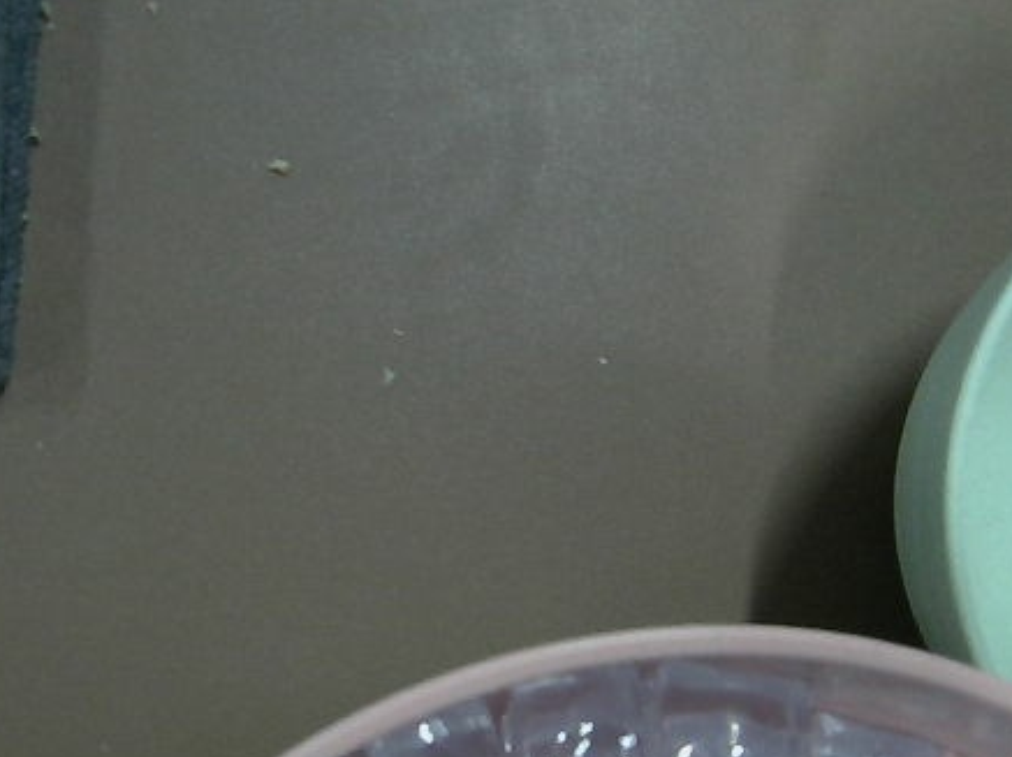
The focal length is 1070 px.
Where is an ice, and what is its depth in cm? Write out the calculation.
Position in the image: (575, 728)
Opposite edges: (509, 749), (640, 734)
Apparent span = sqrt((640 - 509)^2 + (749 - 734)^2) = 132 px
Physical span: about 2.0 cm
Distance = focal length * physical span / apparent span = 1070 * 2.0 / 132 = 16.2 cm
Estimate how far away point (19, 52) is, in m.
0.219
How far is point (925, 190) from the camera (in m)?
0.238
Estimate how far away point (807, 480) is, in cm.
23.4
